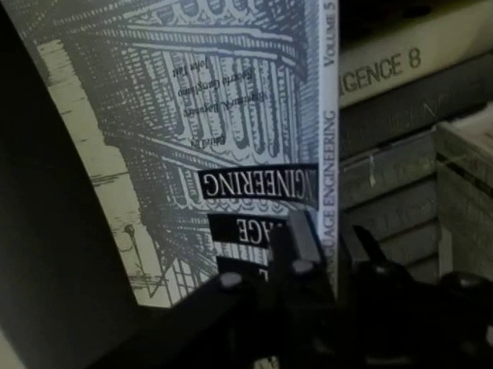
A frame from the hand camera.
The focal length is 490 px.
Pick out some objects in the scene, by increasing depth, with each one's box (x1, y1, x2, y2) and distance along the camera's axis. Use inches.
dark gray book: [344, 178, 437, 241]; 15.9 in
dark gray book: [380, 221, 439, 266]; 16.9 in

